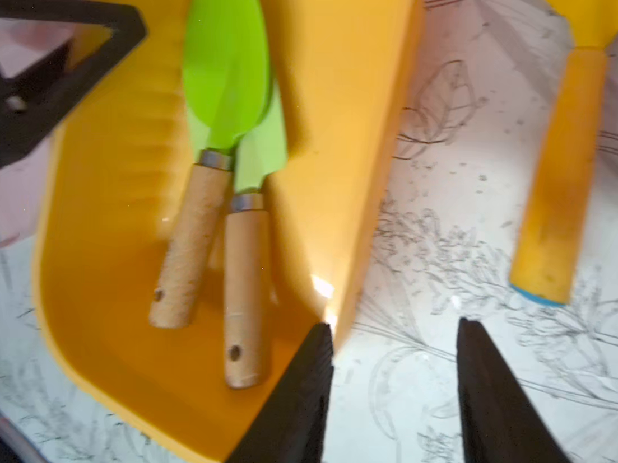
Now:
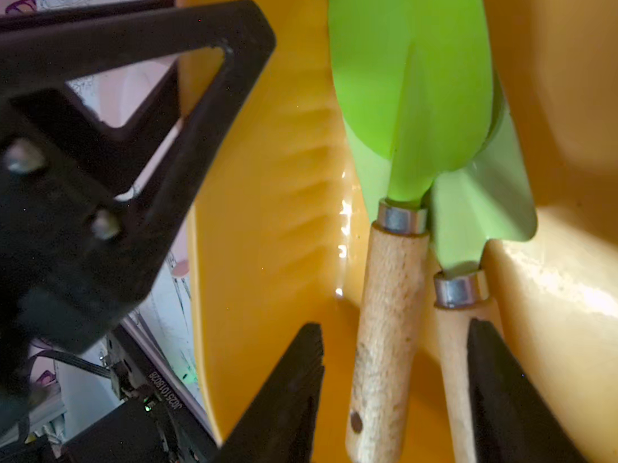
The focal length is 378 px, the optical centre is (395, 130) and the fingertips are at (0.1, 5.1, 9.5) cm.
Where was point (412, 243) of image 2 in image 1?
[217, 173]
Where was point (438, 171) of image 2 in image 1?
[240, 132]
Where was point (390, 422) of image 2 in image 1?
[185, 292]
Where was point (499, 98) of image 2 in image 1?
[271, 91]
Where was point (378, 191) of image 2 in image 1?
[200, 144]
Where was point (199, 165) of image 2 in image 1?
[80, 91]
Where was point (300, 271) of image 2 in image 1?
[135, 208]
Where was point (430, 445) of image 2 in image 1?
[202, 327]
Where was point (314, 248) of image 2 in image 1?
[149, 195]
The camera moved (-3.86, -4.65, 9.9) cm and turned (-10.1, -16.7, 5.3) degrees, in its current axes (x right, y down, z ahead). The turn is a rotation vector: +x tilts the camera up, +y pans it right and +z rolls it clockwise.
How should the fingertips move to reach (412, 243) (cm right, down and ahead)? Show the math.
Same point in image 1: (217, 173)
Lens distortion: small
With the camera's turn undone = (217, 173) rotated by (10.1, 16.7, -5.3) degrees = (340, 115)
Shift in y = 115 - 243 = -128 px
Pixels from centre = 115 - 130 = -15 px
Depth = (focal length × move down - pixels from centre × move ahead) / shift = (378 × (-4.65) - (-15) × 9.9) / (-128) = (-1757.7 - (-148.5)) / (-128) = -1609.2 / (-128) = 12.6 cm
Right of the camera ≈ 0.6 cm
Down from the camera ≈ 3.5 cm
Offset = (right, down, depth) - fingertips = (0.6, 3.5, 12.6) - (0.1, 5.1, 9.5) = (0.5, -1.6, 3.1) cm
Between the fingers? no
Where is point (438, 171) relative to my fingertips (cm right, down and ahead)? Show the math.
Same point in image 1: (240, 132)
Lens distortion: small
With the camera's turn undone = (240, 132) rotated by (10.1, 16.7, -5.3) degrees = (355, 75)
Shift in y = 75 - 171 = -96 px
Pixels from centre = 75 - 130 = -55 px
Depth = (focal length × move down - pixels from centre × move ahead) / shift = (378 × (-4.65) - (-55) × 9.9) / (-96) = (-1757.7 - (-544.5)) / (-96) = -1213.2 / (-96) = 12.6 cm
Right of the camera = (x - centre x) × depth / focal length = (438 - 395) × 12.6 / 378 = 1.4 cm
Down from the camera = (y - centre y) × depth / focal length = (171 - 130) × 12.6 / 378 = 1.4 cm
Offset = (right, down, depth) - fingertips = (1.4, 1.4, 12.6) - (0.1, 5.1, 9.5) = (1.3, -3.7, 3.1) cm
Between the fingers? no
